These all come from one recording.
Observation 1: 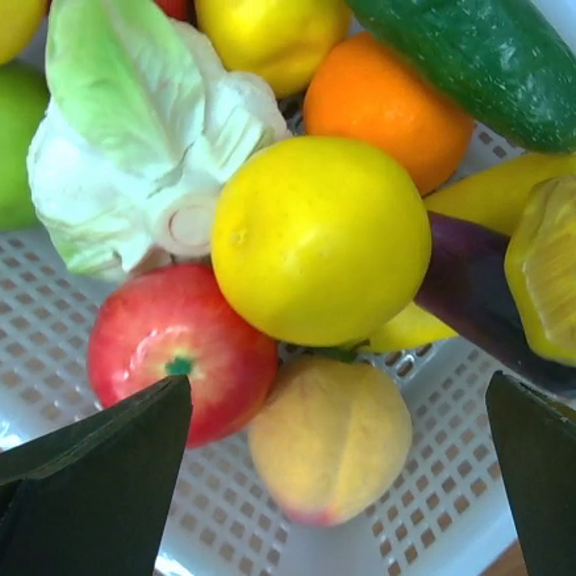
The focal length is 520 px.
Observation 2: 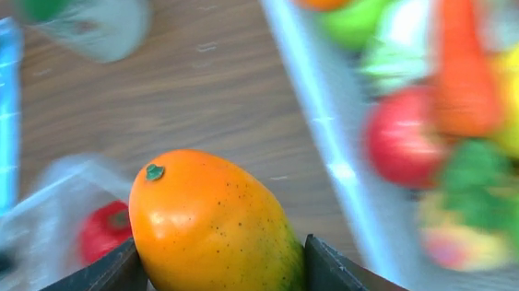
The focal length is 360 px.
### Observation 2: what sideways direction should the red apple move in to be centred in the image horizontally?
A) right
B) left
B) left

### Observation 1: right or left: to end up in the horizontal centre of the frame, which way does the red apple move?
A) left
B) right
B) right

